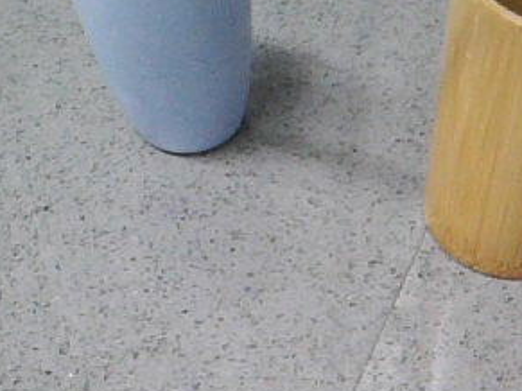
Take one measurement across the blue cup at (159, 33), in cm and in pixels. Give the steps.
True span ≈ 6.7 cm
Endpoints: (87, 33), (250, 33)
Span in pixels = 250 - 87 = 163 px
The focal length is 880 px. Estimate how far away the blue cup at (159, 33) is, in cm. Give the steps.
Distance = focal length × true span / span in pixels = 880 × 6.7 / 163 = 36.2 cm
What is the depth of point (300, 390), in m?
0.359
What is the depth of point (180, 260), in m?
0.392
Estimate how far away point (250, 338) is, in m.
0.371
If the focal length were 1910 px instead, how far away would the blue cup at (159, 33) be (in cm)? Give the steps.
Distance = focal length × true span / span in pixels = 1910 × 6.7 / 163 = 78.5 cm
